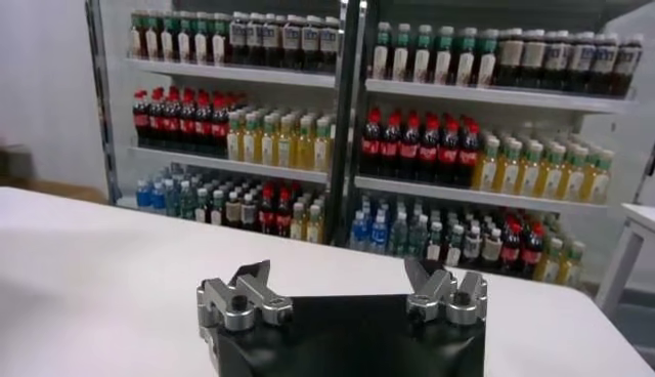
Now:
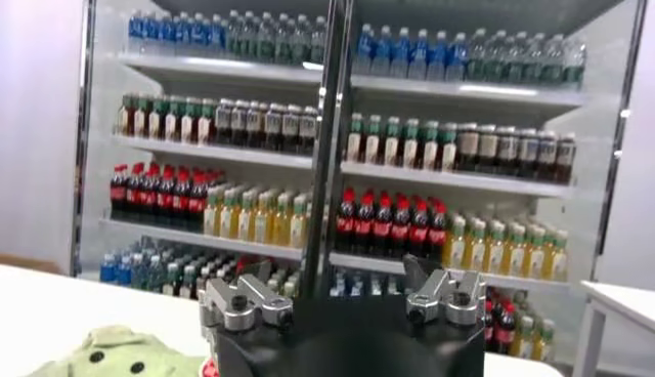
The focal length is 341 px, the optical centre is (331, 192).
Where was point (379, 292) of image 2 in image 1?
[404, 214]
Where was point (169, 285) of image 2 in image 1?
[200, 209]
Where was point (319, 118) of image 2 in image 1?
[342, 31]
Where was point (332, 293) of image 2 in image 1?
[357, 215]
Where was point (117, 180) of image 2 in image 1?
[138, 107]
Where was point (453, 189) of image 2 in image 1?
[489, 106]
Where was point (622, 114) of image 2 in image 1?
out of view
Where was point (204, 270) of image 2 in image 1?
[232, 195]
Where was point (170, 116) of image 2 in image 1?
[182, 34]
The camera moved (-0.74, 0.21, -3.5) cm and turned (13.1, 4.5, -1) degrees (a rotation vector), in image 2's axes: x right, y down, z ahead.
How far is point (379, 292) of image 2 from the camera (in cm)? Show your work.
Match in image 1: (404, 214)
Lens distortion: small
Corrected for the turn = (404, 214) rotated by (-13.1, -4.5, 1) degrees = (378, 295)
Parallax in y = 295 - 292 = 3 px, too small to triangulate
Depth by eye ≈ 131.0 cm
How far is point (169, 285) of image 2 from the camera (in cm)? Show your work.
Match in image 1: (200, 209)
Lens distortion: small
Corrected for the turn = (200, 209) rotated by (-13.1, -4.5, 1) degrees = (161, 289)
Parallax in x = 161 - 169 = -8 px, too small to triangulate
Depth by eye ≈ 139.9 cm
